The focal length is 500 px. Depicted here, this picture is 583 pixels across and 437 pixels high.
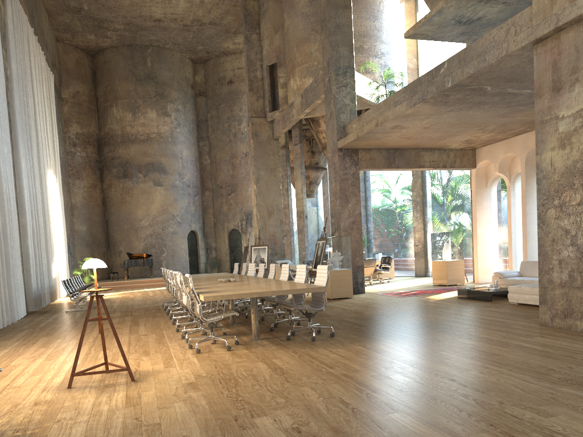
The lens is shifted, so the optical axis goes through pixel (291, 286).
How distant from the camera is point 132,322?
32.7 ft

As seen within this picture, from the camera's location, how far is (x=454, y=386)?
4.34 m

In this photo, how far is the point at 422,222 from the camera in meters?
18.7

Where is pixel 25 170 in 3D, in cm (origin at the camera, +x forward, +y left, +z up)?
(1299, 690, 301)

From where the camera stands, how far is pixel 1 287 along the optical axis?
9.82 m

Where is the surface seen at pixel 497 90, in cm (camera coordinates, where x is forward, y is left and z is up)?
(875, -360, 343)

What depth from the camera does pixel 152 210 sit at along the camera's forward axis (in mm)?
24625

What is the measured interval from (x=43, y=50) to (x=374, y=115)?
14389mm

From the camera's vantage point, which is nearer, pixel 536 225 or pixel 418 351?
pixel 418 351

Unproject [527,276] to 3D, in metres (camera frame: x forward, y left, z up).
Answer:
(11.39, -5.37, 0.22)

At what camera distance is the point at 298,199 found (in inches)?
759

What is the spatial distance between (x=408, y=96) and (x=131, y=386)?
8.05m

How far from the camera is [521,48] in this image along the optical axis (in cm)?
688

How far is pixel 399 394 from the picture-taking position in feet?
13.8

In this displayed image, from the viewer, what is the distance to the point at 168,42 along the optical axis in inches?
947

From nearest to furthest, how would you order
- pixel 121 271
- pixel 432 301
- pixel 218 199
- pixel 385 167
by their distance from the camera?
pixel 432 301
pixel 385 167
pixel 121 271
pixel 218 199

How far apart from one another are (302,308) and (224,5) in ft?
60.8

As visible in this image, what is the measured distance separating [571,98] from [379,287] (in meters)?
9.40

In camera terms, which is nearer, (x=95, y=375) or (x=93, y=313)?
(x=95, y=375)

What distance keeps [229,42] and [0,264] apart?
61.5 ft

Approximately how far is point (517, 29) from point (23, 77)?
12.5 m

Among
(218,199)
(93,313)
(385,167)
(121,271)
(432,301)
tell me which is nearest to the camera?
(432,301)

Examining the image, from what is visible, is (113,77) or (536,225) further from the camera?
(113,77)
